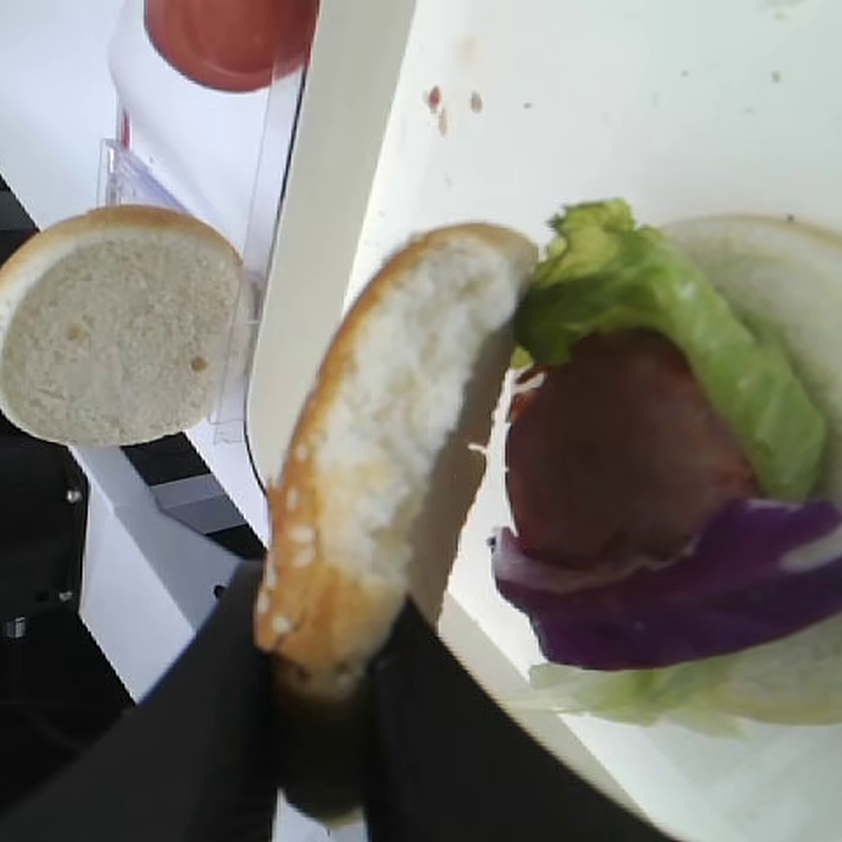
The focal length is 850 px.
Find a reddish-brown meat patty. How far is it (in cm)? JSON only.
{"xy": [613, 460], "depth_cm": 15.9}
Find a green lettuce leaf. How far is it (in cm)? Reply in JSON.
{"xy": [667, 316], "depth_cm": 13.1}
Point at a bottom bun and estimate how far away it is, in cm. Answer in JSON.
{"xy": [807, 335], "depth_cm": 13.8}
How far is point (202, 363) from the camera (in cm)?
30.9
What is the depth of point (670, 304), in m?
0.13
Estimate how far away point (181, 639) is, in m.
0.45
